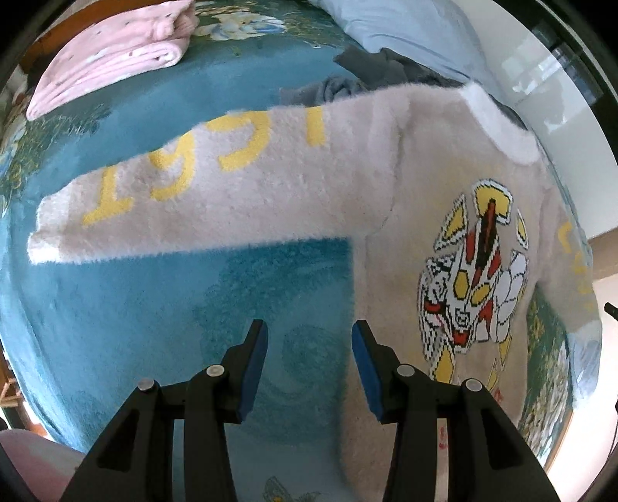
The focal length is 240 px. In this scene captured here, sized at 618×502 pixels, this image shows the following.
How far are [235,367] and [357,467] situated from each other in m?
0.176

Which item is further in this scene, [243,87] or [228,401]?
[243,87]

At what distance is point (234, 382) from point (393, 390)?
0.183 feet

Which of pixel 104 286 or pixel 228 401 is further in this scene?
pixel 104 286

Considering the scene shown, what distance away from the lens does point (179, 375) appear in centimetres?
14.1

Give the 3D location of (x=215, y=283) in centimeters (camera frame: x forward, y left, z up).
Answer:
(16.7, 6.9, -1.3)

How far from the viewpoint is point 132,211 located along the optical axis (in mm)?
156

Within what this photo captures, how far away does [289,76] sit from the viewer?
24.2 cm

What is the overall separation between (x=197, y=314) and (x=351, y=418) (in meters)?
0.148

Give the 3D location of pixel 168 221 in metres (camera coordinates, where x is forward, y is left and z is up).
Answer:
(0.166, 0.113, 0.036)

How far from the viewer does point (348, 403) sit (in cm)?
17.1

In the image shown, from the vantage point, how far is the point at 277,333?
17.2cm

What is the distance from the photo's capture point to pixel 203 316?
158 mm

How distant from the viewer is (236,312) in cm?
16.6

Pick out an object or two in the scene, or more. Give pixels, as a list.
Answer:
- fuzzy beige sweater [386, 216]

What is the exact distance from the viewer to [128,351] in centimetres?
13.2

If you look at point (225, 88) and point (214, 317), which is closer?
point (214, 317)

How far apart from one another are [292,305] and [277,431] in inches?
4.05
